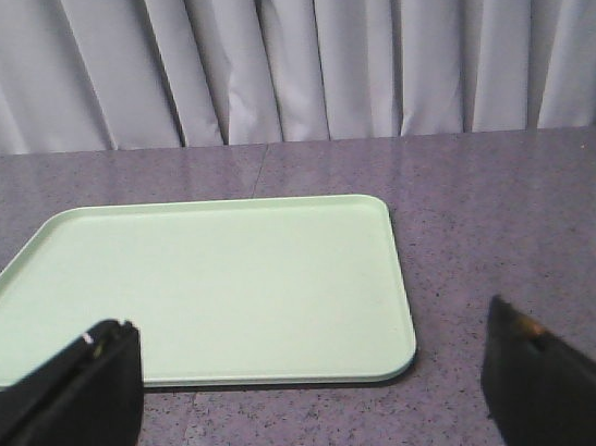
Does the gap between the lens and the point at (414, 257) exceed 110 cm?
No.
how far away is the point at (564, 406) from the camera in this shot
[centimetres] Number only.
8.4
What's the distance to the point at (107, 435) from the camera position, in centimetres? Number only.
10.1
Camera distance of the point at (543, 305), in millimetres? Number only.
441
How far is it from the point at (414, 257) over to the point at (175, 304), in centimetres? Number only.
22.4
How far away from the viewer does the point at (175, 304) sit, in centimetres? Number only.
47.0
